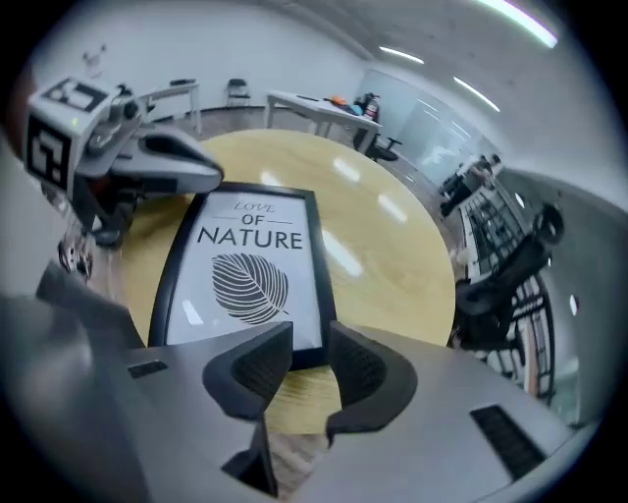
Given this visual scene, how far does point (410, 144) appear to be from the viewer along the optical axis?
3817mm

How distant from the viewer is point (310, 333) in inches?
4.97

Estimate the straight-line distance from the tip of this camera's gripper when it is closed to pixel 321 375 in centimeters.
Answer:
5.6

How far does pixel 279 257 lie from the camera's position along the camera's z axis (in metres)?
0.150

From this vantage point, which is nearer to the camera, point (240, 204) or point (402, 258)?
point (240, 204)

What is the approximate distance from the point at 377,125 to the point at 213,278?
1.565 m

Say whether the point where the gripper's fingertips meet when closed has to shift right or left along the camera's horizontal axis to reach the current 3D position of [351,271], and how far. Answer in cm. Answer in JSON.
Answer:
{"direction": "right", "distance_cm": 5.6}

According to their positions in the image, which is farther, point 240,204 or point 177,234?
point 240,204

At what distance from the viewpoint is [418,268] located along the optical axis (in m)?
0.212

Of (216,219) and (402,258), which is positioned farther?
(402,258)

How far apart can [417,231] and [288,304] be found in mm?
287

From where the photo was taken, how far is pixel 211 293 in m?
0.113

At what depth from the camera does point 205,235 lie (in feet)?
0.459

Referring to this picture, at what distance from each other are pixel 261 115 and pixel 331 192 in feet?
13.048

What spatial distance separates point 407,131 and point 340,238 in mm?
6053

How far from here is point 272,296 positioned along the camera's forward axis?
0.418 ft

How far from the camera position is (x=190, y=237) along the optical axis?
0.134m

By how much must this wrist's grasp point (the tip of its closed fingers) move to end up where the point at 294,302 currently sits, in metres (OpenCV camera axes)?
(-0.008, -0.005, 0.023)

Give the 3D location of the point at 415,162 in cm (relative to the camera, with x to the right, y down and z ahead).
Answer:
(354.4, -296.3, 402.9)

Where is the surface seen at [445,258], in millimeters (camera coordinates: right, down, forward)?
(284, 20, 250)

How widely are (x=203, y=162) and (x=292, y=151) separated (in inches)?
9.02

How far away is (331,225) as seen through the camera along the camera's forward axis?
205 mm

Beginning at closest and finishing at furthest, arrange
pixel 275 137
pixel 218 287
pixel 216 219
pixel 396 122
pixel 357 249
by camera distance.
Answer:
pixel 218 287
pixel 216 219
pixel 357 249
pixel 275 137
pixel 396 122

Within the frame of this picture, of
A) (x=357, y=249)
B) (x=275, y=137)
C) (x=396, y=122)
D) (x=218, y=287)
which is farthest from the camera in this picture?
(x=396, y=122)

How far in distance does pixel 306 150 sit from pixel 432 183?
5723 mm

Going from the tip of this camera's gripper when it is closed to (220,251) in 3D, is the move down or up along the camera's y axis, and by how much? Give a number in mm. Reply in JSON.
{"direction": "up", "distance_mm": 51}

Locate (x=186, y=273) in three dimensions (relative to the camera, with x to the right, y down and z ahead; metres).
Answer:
(-0.116, 0.022, 0.114)
